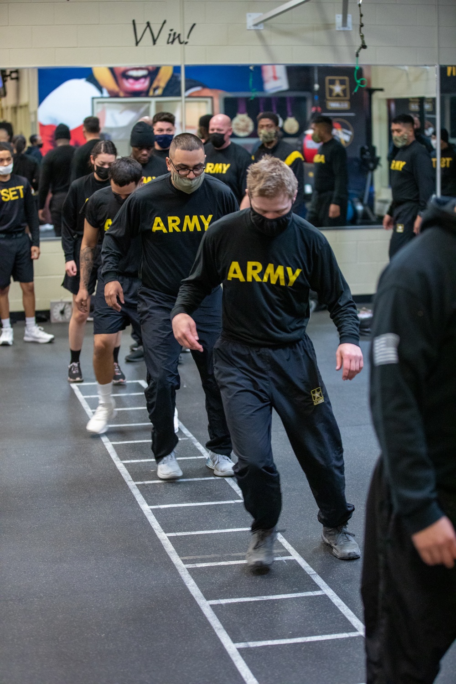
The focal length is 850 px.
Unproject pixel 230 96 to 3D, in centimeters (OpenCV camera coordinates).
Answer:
(2, -298, 1034)

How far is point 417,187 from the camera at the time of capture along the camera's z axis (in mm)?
8758

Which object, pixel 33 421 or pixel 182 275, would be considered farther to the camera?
pixel 33 421

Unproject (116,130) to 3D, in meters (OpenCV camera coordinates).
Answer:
(-1.33, -2.52, 10.12)

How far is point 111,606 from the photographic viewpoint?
3400 mm

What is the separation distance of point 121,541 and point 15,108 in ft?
23.6

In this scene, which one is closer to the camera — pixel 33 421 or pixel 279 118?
pixel 33 421

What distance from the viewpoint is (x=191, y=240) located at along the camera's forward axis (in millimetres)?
4809

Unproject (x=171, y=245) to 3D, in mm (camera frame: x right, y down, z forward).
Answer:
(-319, -542, 4789)

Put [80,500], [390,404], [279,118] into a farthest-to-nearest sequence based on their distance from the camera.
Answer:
[279,118], [80,500], [390,404]

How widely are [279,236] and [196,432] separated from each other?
2.57 meters

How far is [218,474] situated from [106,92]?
253 inches

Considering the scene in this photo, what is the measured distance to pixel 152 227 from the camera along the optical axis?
4.76 m

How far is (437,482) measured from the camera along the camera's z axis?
2119 mm

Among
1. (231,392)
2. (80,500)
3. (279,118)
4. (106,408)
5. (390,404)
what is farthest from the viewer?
(279,118)

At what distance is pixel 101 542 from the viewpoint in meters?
4.04

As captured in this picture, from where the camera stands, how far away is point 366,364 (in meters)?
8.15

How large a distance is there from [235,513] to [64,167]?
20.5 ft

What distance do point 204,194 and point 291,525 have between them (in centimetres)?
188

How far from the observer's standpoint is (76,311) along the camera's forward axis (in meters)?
6.79

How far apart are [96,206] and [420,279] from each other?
4.21 metres

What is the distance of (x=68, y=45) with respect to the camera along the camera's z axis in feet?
32.4
